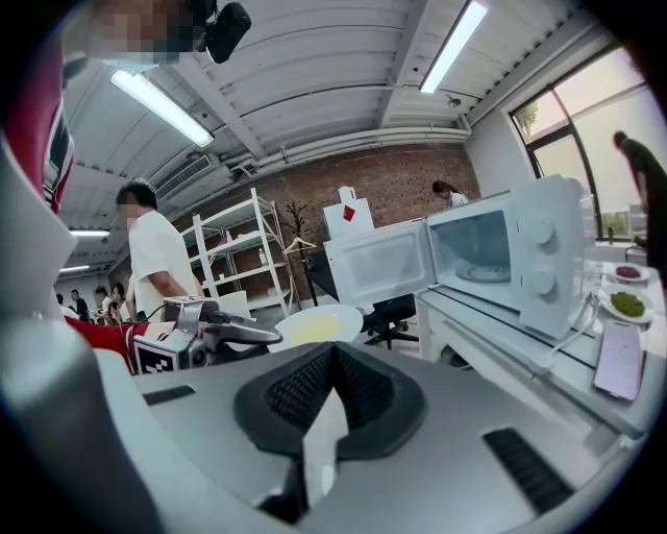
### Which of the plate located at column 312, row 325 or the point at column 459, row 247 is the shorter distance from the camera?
The plate located at column 312, row 325

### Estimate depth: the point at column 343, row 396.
About 8.8 centimeters

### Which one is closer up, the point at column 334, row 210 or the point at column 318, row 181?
The point at column 334, row 210

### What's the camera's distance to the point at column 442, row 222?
About 38.8 centimeters

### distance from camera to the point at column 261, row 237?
About 170.8 centimeters

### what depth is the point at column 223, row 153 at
About 166.1 centimeters

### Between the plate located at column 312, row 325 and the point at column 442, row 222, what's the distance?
About 43.2 centimeters

